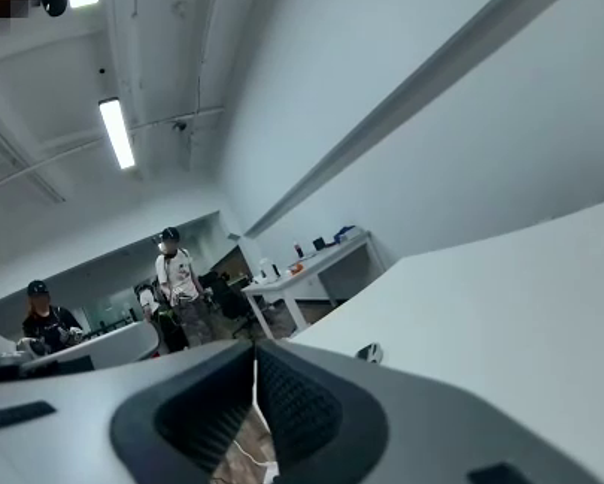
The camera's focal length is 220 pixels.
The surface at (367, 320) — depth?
Estimated at 48 centimeters.
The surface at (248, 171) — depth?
Estimated at 309 centimeters.
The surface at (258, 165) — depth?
Estimated at 282 centimeters.
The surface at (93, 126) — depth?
Estimated at 202 centimeters.
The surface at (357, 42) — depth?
Estimated at 122 centimeters.
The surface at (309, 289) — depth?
Estimated at 339 centimeters.
